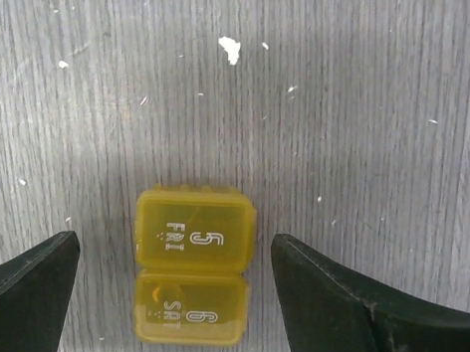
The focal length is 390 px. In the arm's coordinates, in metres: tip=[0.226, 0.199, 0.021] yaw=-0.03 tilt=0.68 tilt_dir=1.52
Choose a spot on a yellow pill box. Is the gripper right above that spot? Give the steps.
Yellow pill box: pixel (191, 230)
Where the gripper would land: (173, 242)
Offset right in the picture ≈ 0.007 m
Offset up in the picture ≈ 0.009 m
Picture right, in the arm's axes = (cos(yaw), sin(yaw)) = (cos(-0.03), sin(-0.03)) = (1.000, -0.030)
Picture up, in the arm's axes = (-sin(yaw), cos(yaw)) = (0.030, 1.000)
Move = offset right · picture right + offset up · picture up = 0.007 · (1.000, -0.030) + 0.009 · (0.030, 1.000) = (0.007, 0.009) m
Target = tip + move = (0.226, 0.199) + (0.007, 0.009) = (0.233, 0.208) m
Distance to move = √(0.007² + 0.009²) = 0.011 m
Lined up (within 0.02 m)? 0.011 < 0.02, so yes
